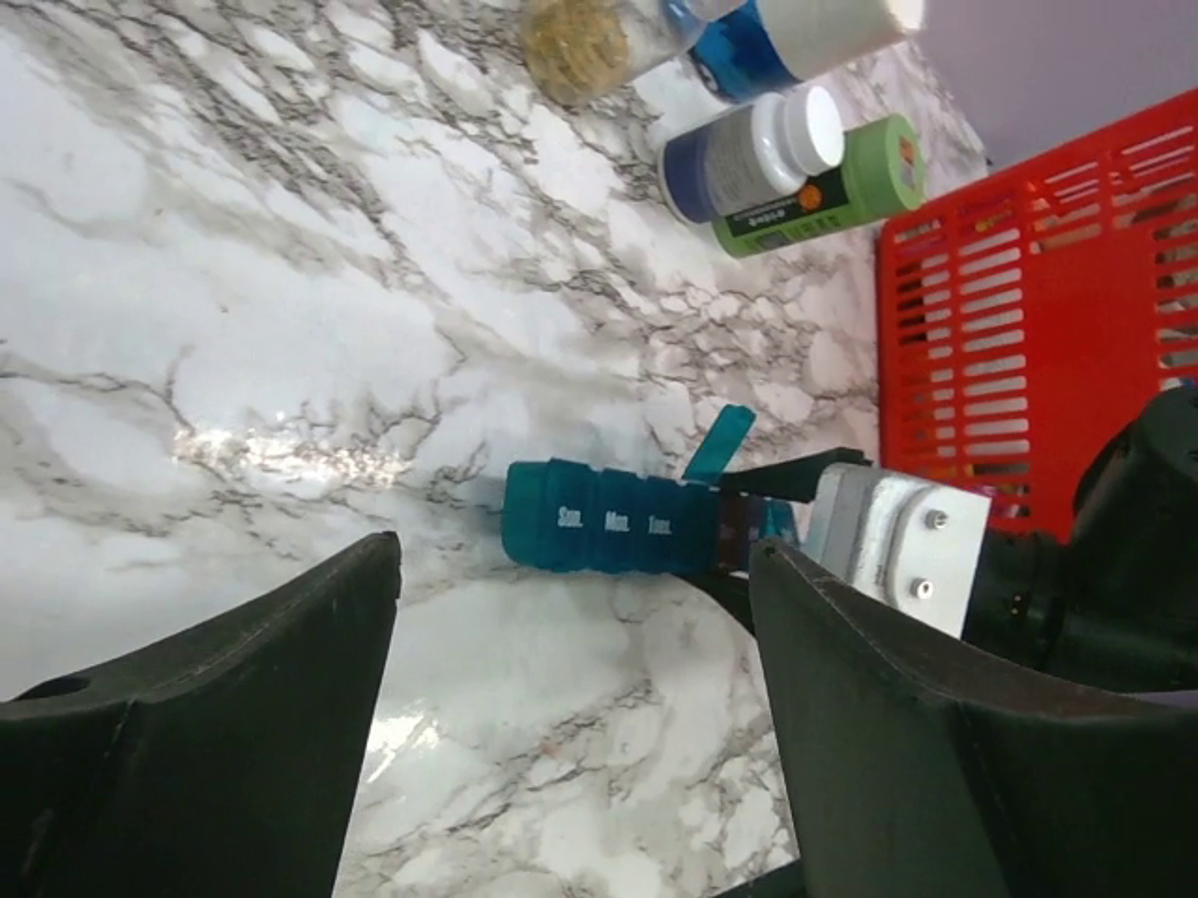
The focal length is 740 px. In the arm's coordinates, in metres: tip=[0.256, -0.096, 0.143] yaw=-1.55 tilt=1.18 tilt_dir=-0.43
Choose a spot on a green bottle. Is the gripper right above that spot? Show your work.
Green bottle: pixel (875, 186)
Where the gripper would land: (290, 544)
Offset right in the image ≈ 0.244 m
Offset up in the image ≈ 0.177 m
Image right, in the arm's axes = (cos(yaw), sin(yaw)) = (cos(-1.55), sin(-1.55)) = (0.021, -1.000)
Image up, in the arm's axes = (-sin(yaw), cos(yaw)) = (1.000, 0.021)
Move = offset right × image right + offset up × image up = 0.244 × (0.021, -1.000) + 0.177 × (1.000, 0.021) = (0.182, -0.240) m
Goal = tip + move = (0.256, -0.096) + (0.182, -0.240) = (0.438, -0.336) m
Length of the move = √(0.182² + (-0.240)²) = 0.301 m
Lined up (within 0.02 m)? 0.301 ≥ 0.02, so no
